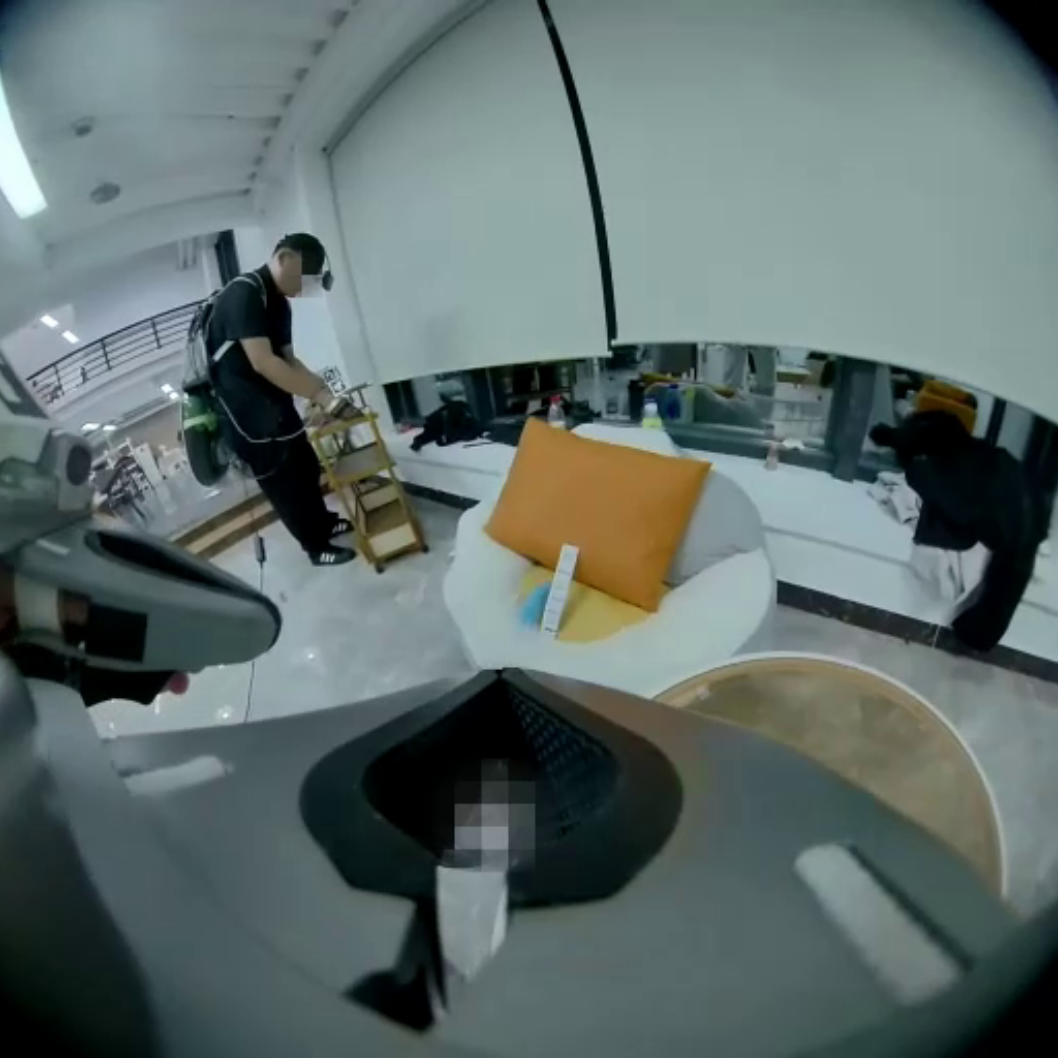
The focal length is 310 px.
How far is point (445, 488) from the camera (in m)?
1.80
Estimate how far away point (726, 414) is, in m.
1.29
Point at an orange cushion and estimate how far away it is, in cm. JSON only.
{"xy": [614, 501], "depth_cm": 72.5}
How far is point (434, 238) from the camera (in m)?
1.20
